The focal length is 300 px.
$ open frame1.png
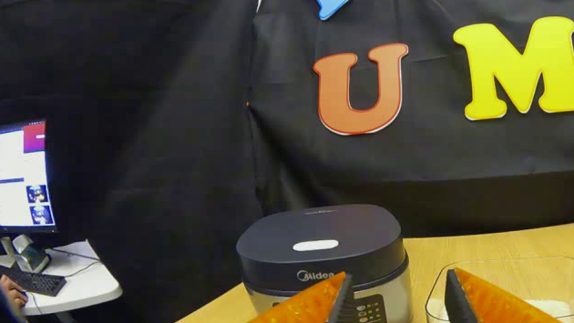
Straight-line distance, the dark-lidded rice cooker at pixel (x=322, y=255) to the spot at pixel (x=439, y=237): 0.541 m.
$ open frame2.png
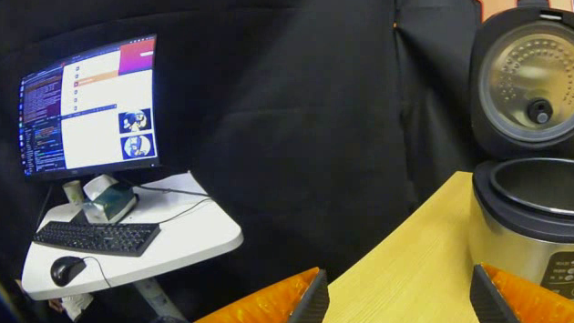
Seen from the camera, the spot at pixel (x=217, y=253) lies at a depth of 0.454 m.
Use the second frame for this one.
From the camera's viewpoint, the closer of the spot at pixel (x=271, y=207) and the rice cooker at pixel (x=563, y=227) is the rice cooker at pixel (x=563, y=227).
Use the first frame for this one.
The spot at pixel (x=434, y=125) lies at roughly 0.658 m from the camera.
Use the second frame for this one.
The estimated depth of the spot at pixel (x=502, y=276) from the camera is 0.097 m.
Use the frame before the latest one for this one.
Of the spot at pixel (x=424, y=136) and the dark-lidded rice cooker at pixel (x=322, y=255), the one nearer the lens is the dark-lidded rice cooker at pixel (x=322, y=255).
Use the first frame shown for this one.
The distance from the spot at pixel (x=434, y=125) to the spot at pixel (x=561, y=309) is 0.575 m.
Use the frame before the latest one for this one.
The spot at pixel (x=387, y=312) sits 0.271 m from the camera.
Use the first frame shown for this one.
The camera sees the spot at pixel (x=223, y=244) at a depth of 0.983 m.
